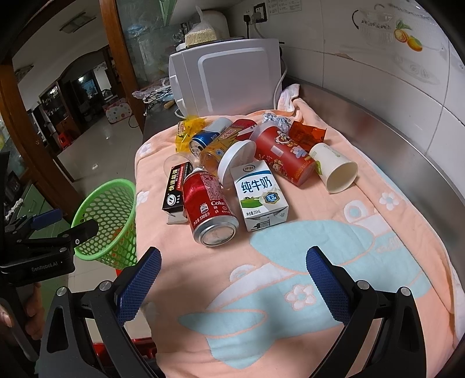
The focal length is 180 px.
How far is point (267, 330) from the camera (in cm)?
17.0
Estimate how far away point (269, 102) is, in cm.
47.4
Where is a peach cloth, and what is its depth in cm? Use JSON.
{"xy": [197, 295], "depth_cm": 21.1}
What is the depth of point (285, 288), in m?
0.204
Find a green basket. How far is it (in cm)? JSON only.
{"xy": [110, 203], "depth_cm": 50.2}
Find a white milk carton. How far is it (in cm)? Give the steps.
Location: (264, 203)
Edge pixels: (239, 200), (280, 188)
Size in pixels = sqrt((280 - 239)^2 + (200 - 188)^2) = 43 px
True size: about 6.2 cm
Depth = focal length * true size / size in pixels = 180 * 6.2 / 43 = 26.0 cm
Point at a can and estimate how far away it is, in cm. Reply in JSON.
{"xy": [214, 225], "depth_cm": 21.7}
